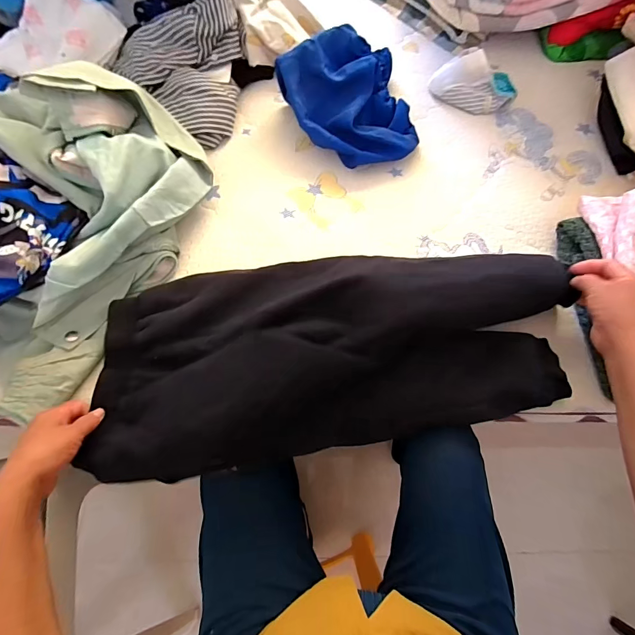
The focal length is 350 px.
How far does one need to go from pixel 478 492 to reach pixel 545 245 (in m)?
0.407

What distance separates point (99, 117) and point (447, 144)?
566mm

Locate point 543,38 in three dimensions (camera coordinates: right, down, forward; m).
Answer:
(0.490, -0.599, 0.757)

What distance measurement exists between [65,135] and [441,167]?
22.92 inches

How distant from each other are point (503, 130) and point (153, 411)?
776mm

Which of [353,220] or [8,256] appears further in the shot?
[353,220]

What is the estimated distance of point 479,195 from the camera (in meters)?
0.606

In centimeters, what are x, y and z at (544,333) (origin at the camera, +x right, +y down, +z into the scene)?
(34.9, 2.6, 51.7)

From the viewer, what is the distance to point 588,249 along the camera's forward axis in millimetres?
505

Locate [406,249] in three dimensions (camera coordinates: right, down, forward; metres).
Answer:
(0.146, -0.109, 0.565)

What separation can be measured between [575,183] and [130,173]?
738 millimetres

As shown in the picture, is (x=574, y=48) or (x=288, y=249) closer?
(x=288, y=249)

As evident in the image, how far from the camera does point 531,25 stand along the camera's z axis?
72.0cm

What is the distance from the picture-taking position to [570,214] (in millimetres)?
579

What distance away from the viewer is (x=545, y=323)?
52.1cm

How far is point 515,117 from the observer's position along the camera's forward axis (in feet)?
2.252

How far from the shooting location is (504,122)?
2.237ft

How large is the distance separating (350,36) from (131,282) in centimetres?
53.6

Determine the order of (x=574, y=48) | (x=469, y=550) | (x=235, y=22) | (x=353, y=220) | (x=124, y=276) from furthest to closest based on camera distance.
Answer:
(x=574, y=48) → (x=235, y=22) → (x=353, y=220) → (x=124, y=276) → (x=469, y=550)

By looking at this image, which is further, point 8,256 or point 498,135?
point 498,135

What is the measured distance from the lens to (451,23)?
737mm

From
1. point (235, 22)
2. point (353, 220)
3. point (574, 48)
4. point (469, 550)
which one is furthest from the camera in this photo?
point (574, 48)

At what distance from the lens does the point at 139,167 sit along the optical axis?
515mm
